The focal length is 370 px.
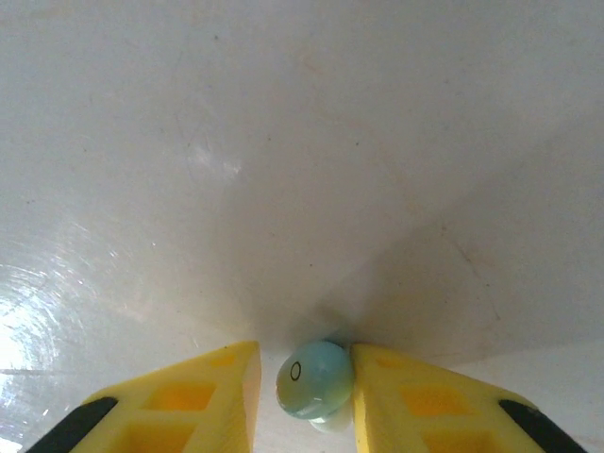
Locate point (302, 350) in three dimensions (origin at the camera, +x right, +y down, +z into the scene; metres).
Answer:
(0.001, 0.029, 0.087)

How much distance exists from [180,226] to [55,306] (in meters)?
0.06

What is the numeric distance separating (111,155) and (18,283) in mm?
60

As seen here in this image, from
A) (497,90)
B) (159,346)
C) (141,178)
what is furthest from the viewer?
(159,346)

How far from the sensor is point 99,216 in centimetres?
8.3

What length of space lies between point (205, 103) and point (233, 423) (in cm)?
5.5

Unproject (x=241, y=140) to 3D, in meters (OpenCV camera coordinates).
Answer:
(-0.010, -0.015, 0.066)

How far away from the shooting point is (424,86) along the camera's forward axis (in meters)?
0.06

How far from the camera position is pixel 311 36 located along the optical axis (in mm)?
54

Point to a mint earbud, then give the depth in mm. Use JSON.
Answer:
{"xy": [316, 379], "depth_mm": 80}

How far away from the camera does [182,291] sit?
0.09 meters

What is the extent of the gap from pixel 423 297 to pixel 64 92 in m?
0.08

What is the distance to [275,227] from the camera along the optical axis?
0.246 ft

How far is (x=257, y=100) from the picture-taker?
0.201 feet

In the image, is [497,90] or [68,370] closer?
[497,90]

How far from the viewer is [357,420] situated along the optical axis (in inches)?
3.42

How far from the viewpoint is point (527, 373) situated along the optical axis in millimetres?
84

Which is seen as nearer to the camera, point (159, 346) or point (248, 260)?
point (248, 260)
